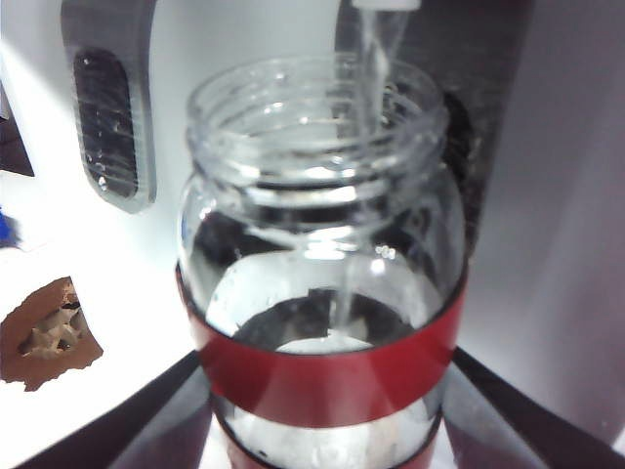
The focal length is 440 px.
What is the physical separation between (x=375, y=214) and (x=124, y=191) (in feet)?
0.387

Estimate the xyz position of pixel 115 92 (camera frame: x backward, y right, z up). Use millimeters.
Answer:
(-145, -66, 46)

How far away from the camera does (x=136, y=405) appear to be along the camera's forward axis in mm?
77

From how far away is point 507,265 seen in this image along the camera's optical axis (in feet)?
0.333

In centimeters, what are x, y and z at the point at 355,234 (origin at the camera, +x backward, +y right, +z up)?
(-7.2, 0.6, 0.0)

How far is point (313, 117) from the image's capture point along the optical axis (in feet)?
0.294

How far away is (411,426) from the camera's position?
8.3cm

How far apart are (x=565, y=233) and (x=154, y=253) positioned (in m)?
0.213

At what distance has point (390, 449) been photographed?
3.34 inches

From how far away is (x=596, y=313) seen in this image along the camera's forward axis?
0.311ft

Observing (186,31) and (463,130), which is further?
(186,31)

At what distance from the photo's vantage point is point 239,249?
0.248ft

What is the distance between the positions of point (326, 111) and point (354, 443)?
0.209 ft

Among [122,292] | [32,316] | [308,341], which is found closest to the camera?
[308,341]

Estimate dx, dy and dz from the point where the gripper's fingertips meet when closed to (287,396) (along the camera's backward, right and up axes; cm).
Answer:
(2.1, 0.4, 1.0)

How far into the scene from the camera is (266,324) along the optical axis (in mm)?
72

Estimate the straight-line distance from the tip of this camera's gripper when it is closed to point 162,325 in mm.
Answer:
195

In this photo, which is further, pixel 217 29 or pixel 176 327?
pixel 176 327

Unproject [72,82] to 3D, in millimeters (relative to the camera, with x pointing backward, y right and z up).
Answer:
(-156, -86, 53)

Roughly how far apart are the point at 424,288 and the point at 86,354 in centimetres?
26.7

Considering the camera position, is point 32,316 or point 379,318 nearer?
point 379,318

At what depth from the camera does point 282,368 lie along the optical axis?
72mm

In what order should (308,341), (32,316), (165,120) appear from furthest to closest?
(32,316)
(165,120)
(308,341)

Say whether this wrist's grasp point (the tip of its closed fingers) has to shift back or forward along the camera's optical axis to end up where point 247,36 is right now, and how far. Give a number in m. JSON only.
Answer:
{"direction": "forward", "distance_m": 0.021}

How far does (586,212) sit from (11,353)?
1.041 feet

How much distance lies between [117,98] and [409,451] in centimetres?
13.4

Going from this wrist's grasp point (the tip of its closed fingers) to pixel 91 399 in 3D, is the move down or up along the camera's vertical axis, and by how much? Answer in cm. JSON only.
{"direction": "down", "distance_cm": 5.5}
